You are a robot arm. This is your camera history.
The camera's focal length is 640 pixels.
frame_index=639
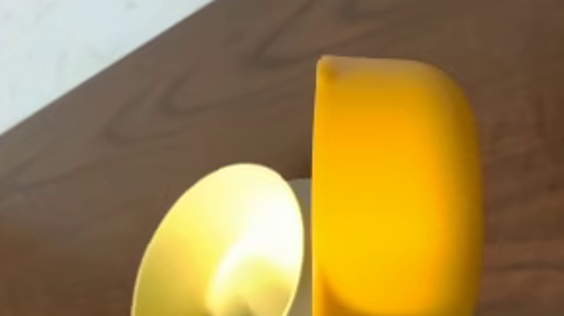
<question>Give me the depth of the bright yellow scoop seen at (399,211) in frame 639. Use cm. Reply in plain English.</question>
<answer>The depth is 9.5 centimeters.</answer>
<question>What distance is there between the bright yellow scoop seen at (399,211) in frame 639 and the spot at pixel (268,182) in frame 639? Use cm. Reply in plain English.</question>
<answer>About 22.3 centimeters.</answer>
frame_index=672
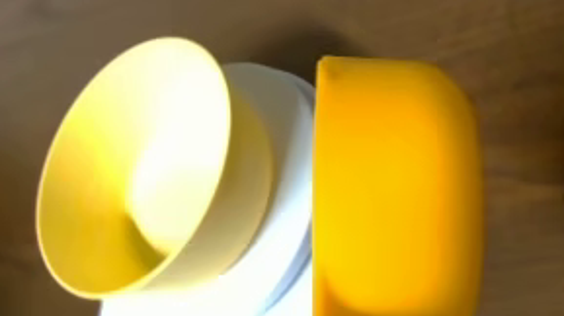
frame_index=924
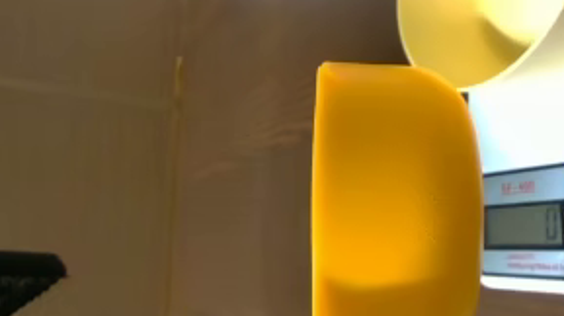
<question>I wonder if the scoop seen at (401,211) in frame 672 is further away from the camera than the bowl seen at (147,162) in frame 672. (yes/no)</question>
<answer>no</answer>
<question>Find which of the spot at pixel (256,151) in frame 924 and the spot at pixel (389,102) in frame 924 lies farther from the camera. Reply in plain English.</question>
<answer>The spot at pixel (256,151) in frame 924 sits farther back.</answer>
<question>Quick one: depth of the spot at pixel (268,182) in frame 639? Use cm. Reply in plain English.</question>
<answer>About 31.7 centimeters.</answer>
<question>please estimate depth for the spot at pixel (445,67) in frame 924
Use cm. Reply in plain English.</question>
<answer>29.9 centimeters, roughly.</answer>
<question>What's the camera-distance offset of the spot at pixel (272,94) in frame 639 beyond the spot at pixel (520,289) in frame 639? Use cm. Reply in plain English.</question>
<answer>Around 20.3 centimeters, I think.</answer>
